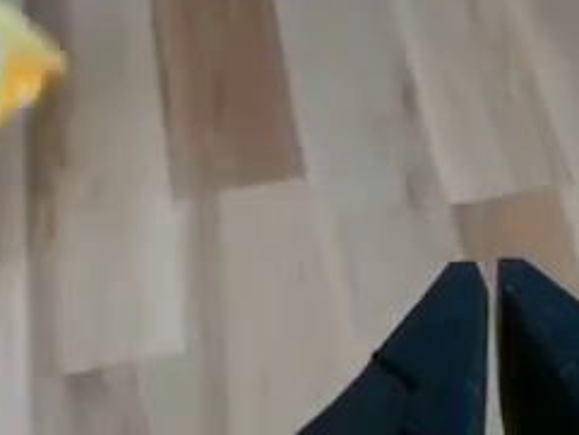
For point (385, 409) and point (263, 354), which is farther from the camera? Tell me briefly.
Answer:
In this photo, of point (385, 409) and point (263, 354), the more distant one is point (263, 354).
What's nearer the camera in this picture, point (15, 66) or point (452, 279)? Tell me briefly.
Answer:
Out of point (15, 66) and point (452, 279), closest to the camera is point (452, 279).
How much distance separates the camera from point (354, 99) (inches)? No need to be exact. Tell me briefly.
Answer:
The estimated depth of point (354, 99) from the camera is 11 inches.
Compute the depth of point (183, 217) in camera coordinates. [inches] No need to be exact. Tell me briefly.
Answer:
Looking through the camera, point (183, 217) is about 10 inches away.
